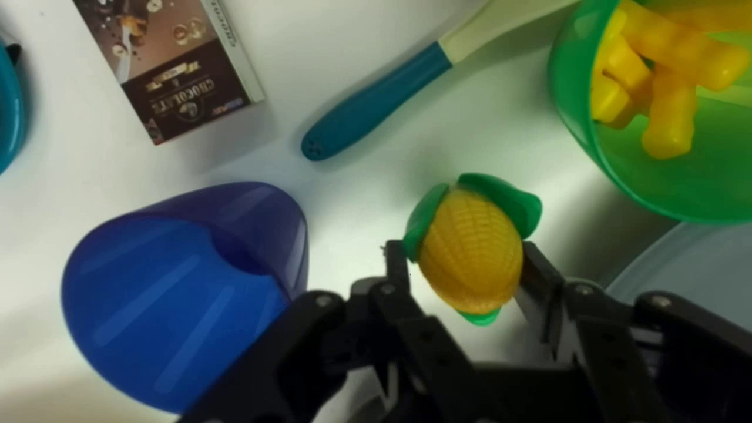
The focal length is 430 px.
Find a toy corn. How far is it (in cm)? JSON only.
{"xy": [473, 218], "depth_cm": 15.2}
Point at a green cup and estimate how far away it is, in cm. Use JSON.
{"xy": [693, 187], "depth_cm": 13.3}
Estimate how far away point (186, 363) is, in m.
0.172
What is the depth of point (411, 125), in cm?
19.1
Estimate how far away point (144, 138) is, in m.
0.201
